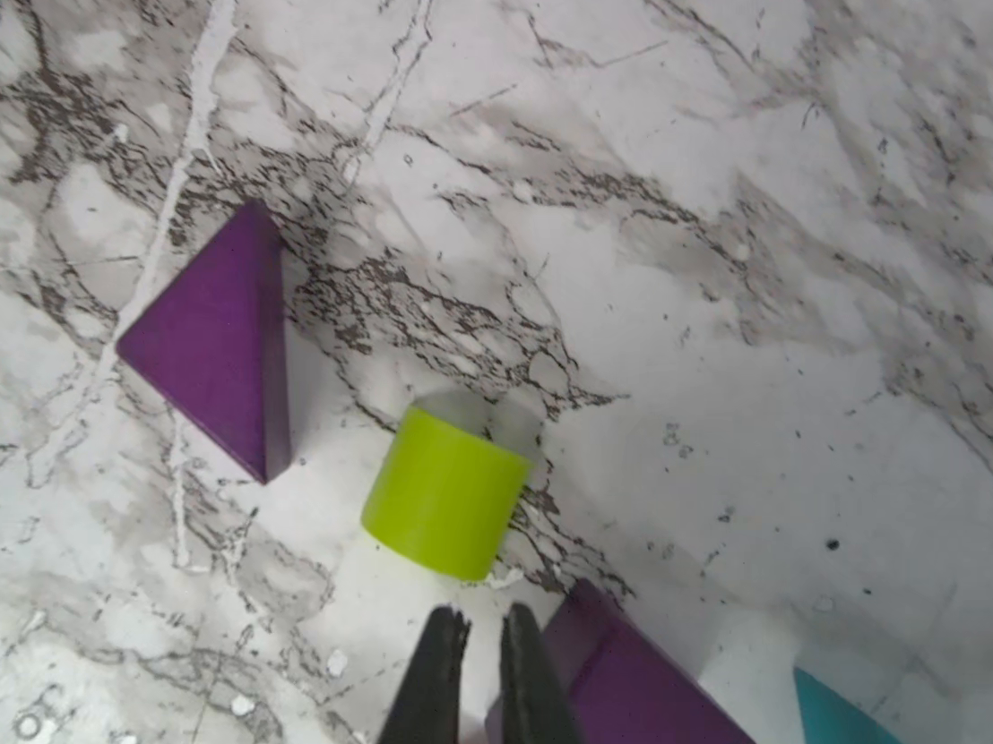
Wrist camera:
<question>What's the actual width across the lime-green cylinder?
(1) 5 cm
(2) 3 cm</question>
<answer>2</answer>
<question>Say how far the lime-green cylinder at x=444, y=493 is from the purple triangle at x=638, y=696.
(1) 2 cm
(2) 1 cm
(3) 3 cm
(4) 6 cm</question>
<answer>4</answer>
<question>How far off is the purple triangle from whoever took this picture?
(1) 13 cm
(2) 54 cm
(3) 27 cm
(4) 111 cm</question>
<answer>1</answer>
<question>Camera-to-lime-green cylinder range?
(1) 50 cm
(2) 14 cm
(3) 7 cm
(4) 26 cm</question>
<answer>2</answer>
